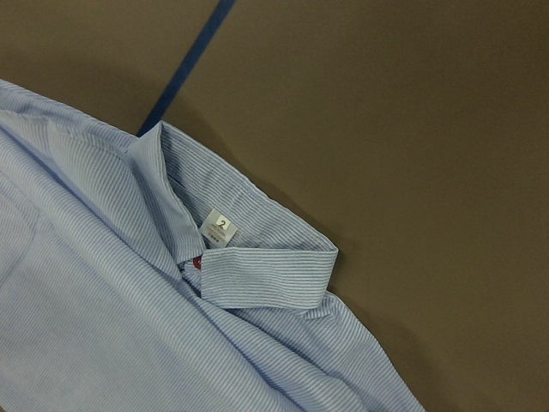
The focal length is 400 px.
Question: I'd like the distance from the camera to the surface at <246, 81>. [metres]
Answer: 0.286 m

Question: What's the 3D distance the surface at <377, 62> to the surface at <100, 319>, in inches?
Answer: 12.7 in

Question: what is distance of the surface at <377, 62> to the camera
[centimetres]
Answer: 26.0 cm

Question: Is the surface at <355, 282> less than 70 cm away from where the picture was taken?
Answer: yes

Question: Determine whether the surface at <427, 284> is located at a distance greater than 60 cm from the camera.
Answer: no

